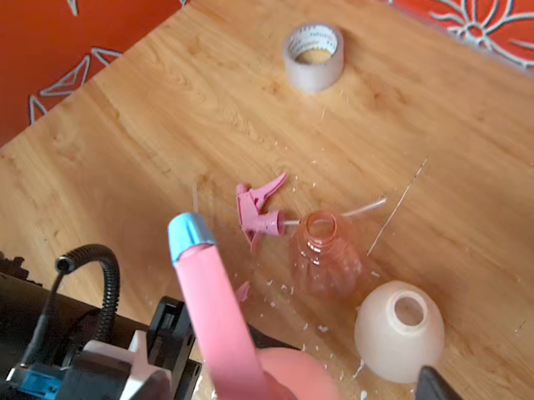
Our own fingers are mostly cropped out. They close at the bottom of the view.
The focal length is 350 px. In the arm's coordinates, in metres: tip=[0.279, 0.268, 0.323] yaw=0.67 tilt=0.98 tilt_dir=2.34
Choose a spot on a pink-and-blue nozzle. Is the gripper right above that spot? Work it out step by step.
Pink-and-blue nozzle: pixel (223, 327)
Where the gripper would land: (337, 393)
Error right in the image ≈ -0.022 m
Error up in the image ≈ 0.015 m
Image right, in the arm's axes = (cos(yaw), sin(yaw)) = (cos(0.67), sin(0.67)) = (0.784, 0.621)
Image up, in the arm's axes = (-sin(yaw), cos(yaw)) = (-0.621, 0.784)
Move = error right · image right + error up · image up = -0.022 · (0.784, 0.621) + 0.015 · (-0.621, 0.784) = (-0.027, -0.002) m
Target = tip + move = (0.279, 0.268) + (-0.027, -0.002) = (0.252, 0.266) m
Distance to move = √((-0.027)² + (-0.002)²) = 0.027 m
Lined up (within 0.02 m)? 0.027 ≥ 0.02, so no
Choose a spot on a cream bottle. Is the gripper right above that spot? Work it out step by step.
Cream bottle: pixel (399, 330)
Where the gripper would land: (337, 393)
Error right in the image ≈ 0.052 m
Error up in the image ≈ 0.038 m
Image right, in the arm's axes = (cos(yaw), sin(yaw)) = (cos(0.67), sin(0.67)) = (0.784, 0.621)
Image up, in the arm's axes = (-sin(yaw), cos(yaw)) = (-0.621, 0.784)
Move = error right · image right + error up · image up = 0.052 · (0.784, 0.621) + 0.038 · (-0.621, 0.784) = (0.017, 0.062) m
Target = tip + move = (0.279, 0.268) + (0.017, 0.062) = (0.296, 0.330) m
Distance to move = √(0.017² + 0.062²) = 0.064 m
Lined up (within 0.02 m)? 0.064 ≥ 0.02, so no
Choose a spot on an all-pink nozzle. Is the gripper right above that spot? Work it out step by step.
All-pink nozzle: pixel (257, 212)
Where the gripper would land: (337, 393)
Error right in the image ≈ -0.091 m
Error up in the image ≈ 0.192 m
Image right, in the arm's axes = (cos(yaw), sin(yaw)) = (cos(0.67), sin(0.67)) = (0.784, 0.621)
Image up, in the arm's axes = (-sin(yaw), cos(yaw)) = (-0.621, 0.784)
Move = error right · image right + error up · image up = -0.091 · (0.784, 0.621) + 0.192 · (-0.621, 0.784) = (-0.191, 0.094) m
Target = tip + move = (0.279, 0.268) + (-0.191, 0.094) = (0.088, 0.362) m
Distance to move = √((-0.191)² + 0.094²) = 0.213 m
Lined up (within 0.02 m)? 0.213 ≥ 0.02, so no
